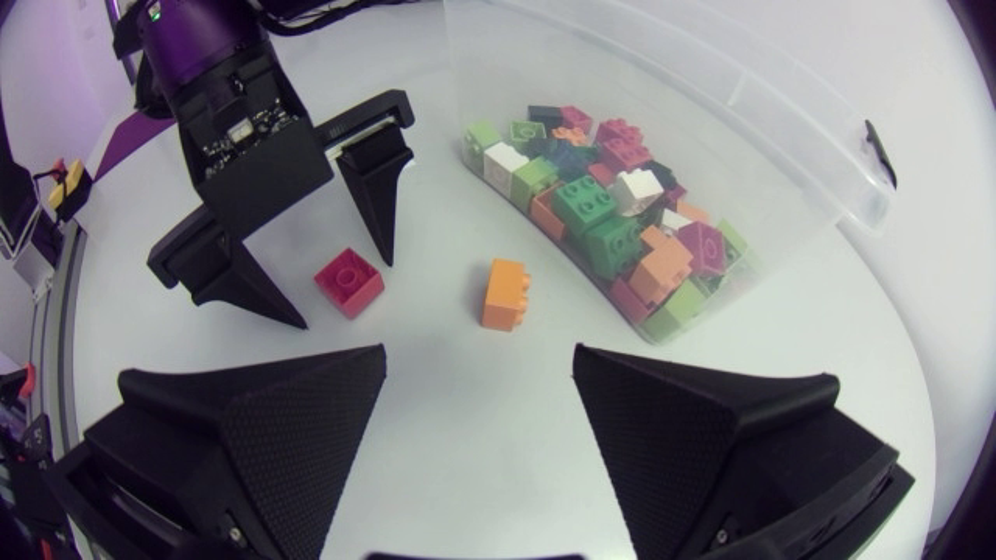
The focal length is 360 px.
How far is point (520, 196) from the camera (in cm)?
25.9
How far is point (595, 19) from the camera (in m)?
0.109
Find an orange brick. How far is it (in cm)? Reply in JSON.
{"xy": [501, 293], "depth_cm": 19.7}
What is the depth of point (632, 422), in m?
0.070
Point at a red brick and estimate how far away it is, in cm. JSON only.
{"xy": [350, 280], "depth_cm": 21.4}
